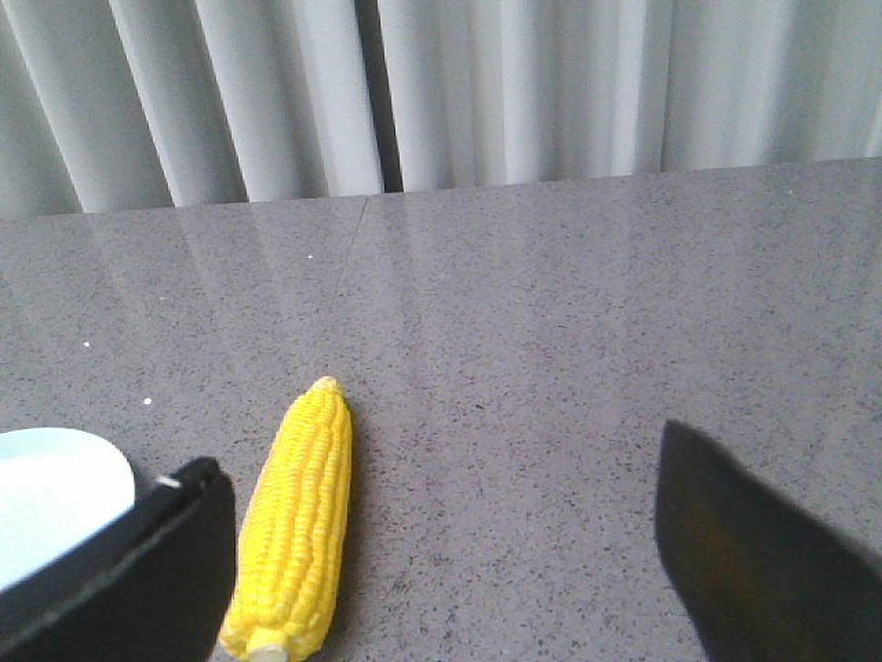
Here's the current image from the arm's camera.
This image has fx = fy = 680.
Camera's-eye view: which sideways move, right or left, would risk hitting the corn? Left
Turned upside down, would this picture show the corn on the gripper's right? Yes
